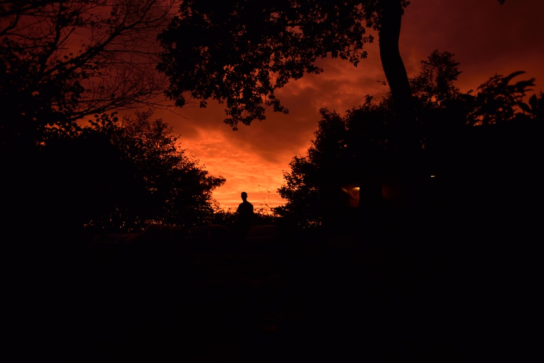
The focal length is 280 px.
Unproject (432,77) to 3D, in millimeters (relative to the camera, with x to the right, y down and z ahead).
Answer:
(14257, -9215, 24656)

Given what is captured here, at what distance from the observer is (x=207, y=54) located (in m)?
8.64

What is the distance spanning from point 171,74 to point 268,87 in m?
3.40

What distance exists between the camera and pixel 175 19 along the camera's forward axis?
8109 millimetres

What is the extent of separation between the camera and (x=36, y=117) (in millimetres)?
5402

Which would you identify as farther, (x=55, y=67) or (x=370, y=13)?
(x=370, y=13)

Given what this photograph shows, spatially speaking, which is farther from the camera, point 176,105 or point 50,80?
point 176,105

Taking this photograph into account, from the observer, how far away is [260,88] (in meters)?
10.1

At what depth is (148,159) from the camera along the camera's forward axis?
3148cm

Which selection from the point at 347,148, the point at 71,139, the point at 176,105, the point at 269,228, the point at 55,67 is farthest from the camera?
the point at 347,148

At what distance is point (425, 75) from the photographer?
24.8 meters

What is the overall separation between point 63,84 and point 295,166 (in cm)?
2912

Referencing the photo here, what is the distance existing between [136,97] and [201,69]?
2.95 m

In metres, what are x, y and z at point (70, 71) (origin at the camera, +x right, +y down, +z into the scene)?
(-4.24, -2.33, 5.87)

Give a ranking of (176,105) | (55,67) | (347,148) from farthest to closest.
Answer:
(347,148), (176,105), (55,67)

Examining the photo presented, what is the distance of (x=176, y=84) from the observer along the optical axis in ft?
29.2

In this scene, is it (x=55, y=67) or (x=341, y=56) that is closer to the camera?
(x=55, y=67)

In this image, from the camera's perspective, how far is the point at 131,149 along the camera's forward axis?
29938 millimetres

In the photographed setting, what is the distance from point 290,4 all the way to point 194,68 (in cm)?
364

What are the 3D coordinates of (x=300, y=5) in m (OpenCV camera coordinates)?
(0.90, -5.65, 8.91)

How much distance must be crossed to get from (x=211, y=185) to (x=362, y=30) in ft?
101

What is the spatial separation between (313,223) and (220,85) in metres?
26.2

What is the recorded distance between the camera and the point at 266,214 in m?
34.2
